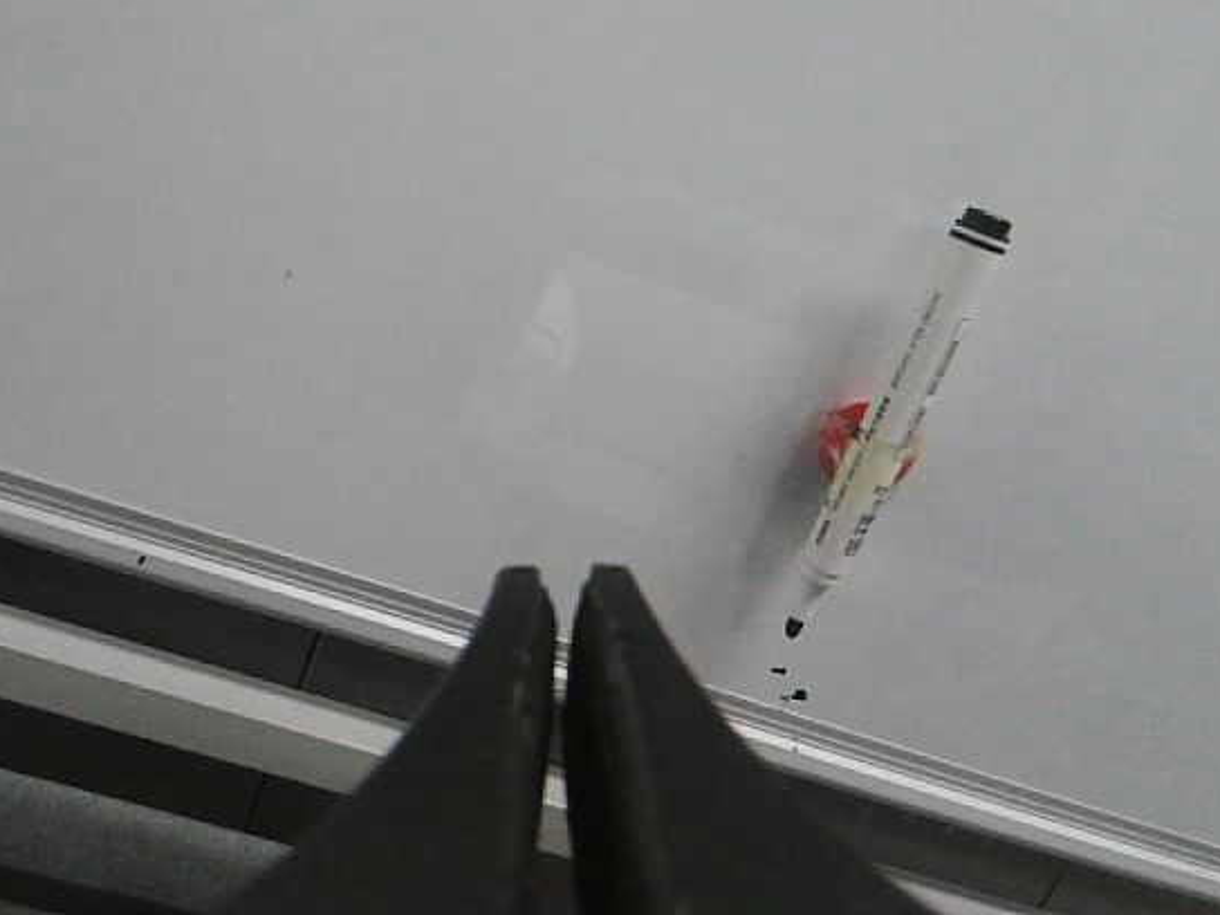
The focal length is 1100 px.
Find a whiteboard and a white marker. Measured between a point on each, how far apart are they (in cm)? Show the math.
Whiteboard: at (420, 218), depth ≈ 30.7 cm
White marker: at (864, 483), depth ≈ 31.2 cm
Gap across the image ≈ 14.5 cm
Depth gap = 31.2 - 30.7 = 0.5 cm
Distance = √(gap across the image² + depth gap²) = √(14.5² + 0.5²) = 14.5 cm
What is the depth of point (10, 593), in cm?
33.9
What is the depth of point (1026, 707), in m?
0.368
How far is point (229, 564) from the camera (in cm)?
33.5
